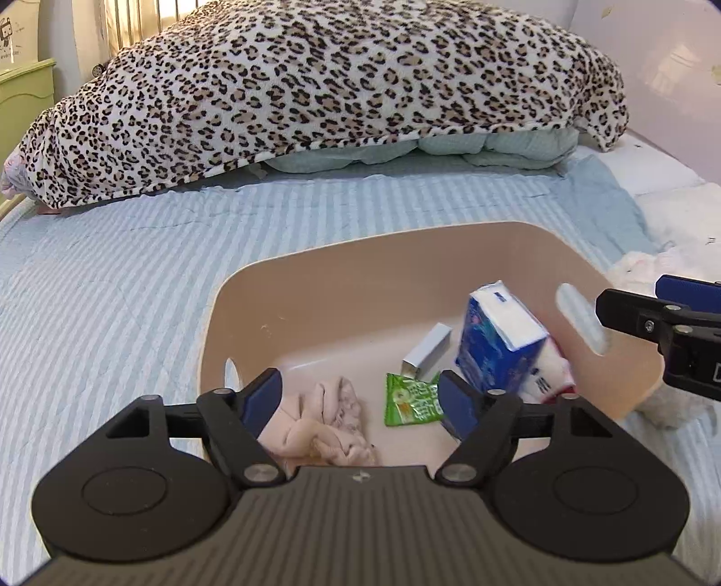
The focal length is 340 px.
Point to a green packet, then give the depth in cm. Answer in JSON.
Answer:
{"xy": [411, 399], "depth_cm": 27.1}

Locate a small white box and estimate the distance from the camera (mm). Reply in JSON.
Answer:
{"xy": [427, 350], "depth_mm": 286}

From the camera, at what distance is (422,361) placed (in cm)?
27.8

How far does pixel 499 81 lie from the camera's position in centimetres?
48.2

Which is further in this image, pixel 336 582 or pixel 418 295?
pixel 418 295

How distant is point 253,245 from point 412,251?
0.253m

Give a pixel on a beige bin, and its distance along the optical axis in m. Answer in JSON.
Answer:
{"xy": [361, 271], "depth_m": 0.278}

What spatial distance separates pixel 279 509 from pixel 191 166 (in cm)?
63.8

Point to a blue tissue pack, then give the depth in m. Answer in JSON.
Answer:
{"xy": [498, 338], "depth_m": 0.221}

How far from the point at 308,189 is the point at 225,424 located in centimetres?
52.7

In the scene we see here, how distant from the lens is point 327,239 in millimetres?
456

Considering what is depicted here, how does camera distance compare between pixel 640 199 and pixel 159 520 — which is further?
pixel 640 199

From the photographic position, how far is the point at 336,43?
445 millimetres

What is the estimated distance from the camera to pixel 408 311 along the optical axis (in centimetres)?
31.3

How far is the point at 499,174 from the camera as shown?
0.607 m

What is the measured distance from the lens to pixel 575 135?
58.8 cm

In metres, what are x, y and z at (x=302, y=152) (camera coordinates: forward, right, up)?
(0.564, -0.108, 0.256)

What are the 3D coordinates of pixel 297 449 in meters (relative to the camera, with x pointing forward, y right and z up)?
(0.189, -0.040, -0.096)

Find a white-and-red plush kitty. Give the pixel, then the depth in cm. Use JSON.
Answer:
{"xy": [552, 370], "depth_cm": 24.6}

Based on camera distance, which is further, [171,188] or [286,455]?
[171,188]

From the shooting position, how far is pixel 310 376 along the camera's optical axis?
0.299 m

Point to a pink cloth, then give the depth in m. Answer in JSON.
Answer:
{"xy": [316, 428], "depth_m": 0.198}

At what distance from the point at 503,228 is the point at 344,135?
0.370 meters
